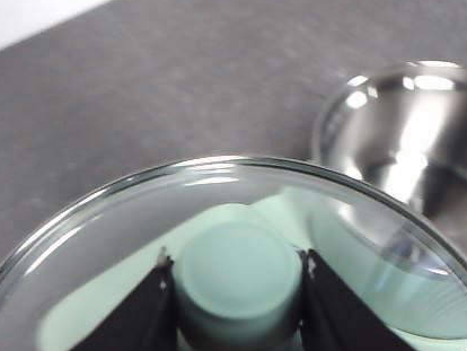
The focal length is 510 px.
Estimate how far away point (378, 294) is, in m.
0.175
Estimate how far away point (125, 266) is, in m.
0.170
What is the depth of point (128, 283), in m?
0.167
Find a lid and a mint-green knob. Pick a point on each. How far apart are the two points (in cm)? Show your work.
Lid: pixel (78, 265), depth: about 16.8 cm
Mint-green knob: pixel (236, 272), depth: about 11.1 cm
Offset in the image plane: about 5.3 cm
Depth offset = 16.8 - 11.1 = 5.7 cm
Total distance = sqrt(offset in the image plane^2 + depth offset^2) = sqrt(5.3^2 + 5.7^2) = 7.8 cm
